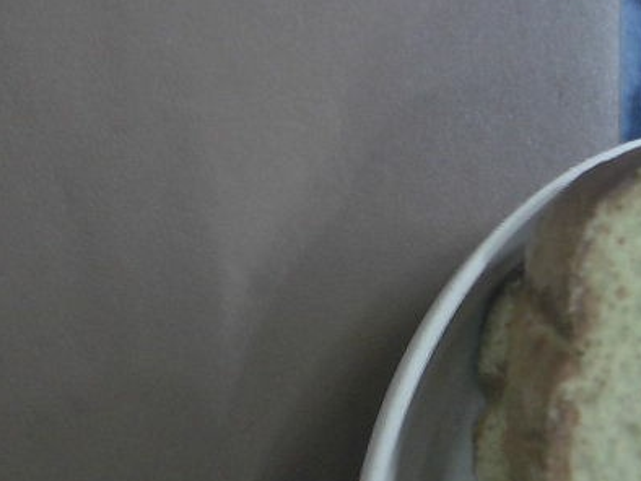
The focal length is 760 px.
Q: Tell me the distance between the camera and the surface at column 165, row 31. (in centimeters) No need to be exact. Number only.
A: 16
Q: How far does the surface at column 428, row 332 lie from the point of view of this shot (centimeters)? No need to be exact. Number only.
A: 16
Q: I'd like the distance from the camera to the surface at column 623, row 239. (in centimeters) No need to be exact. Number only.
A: 13
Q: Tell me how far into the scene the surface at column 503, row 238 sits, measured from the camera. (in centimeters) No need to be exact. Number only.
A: 16
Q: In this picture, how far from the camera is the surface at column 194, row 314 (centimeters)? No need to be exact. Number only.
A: 17
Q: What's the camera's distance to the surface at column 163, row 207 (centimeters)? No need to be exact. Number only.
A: 16
